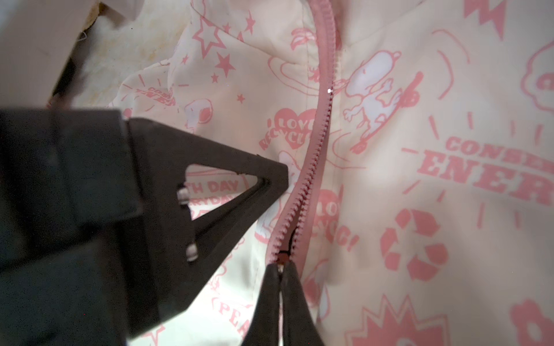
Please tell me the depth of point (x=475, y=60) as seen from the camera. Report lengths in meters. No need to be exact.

0.09

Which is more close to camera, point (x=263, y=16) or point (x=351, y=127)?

point (x=351, y=127)

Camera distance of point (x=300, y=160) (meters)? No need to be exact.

0.12

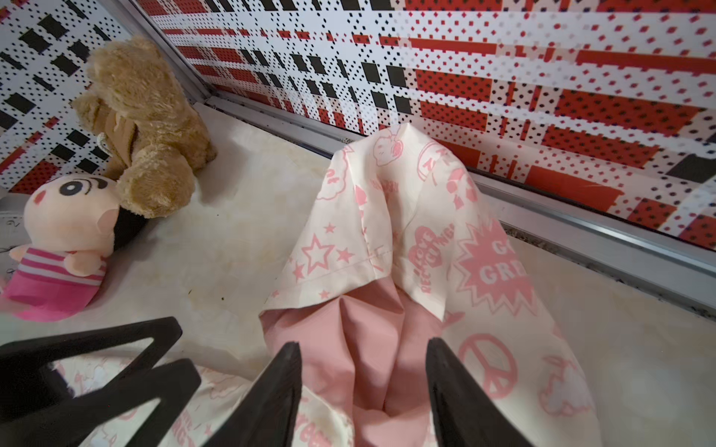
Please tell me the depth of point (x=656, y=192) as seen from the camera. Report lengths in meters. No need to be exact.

0.19

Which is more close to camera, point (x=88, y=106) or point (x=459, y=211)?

point (x=459, y=211)

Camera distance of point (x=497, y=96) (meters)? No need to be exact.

0.21

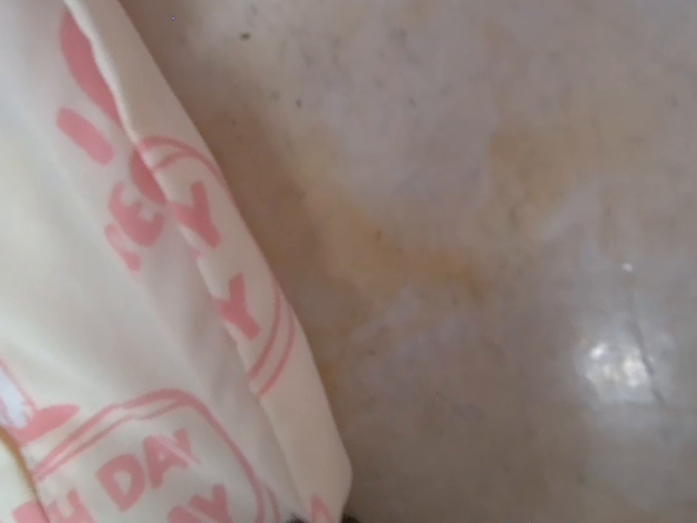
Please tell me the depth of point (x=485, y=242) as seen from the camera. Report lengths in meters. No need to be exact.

0.08

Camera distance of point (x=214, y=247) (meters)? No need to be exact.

0.08

